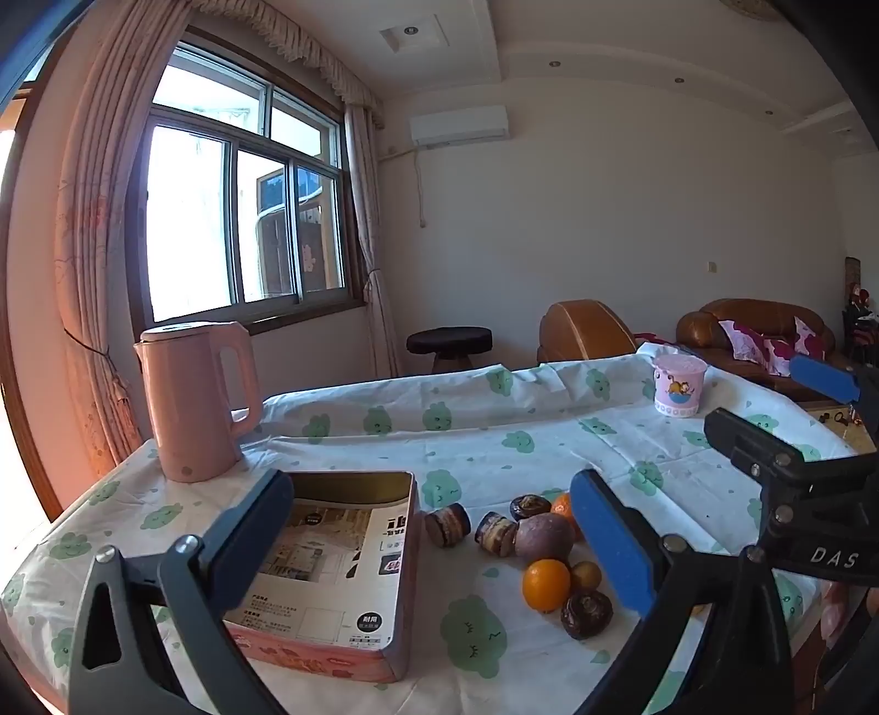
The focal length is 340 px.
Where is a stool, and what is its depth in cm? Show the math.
Location: (449, 346)
Opposite edges: (410, 353), (492, 346)
Size in pixels = √((492 - 410)² + (353 - 346)²) = 82 px
Real size ≈ 54.5 cm
Distance = focal length · real size / size in pixels = 340 · 54.5 / 82 = 226.0 cm
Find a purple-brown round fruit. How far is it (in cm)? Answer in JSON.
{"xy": [543, 537], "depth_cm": 21.8}
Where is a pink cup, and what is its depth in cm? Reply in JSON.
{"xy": [678, 390], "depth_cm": 42.1}
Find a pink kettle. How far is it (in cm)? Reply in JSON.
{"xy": [195, 401], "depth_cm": 37.6}
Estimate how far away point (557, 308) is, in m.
1.638
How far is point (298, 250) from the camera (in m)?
1.761
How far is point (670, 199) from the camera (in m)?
1.905
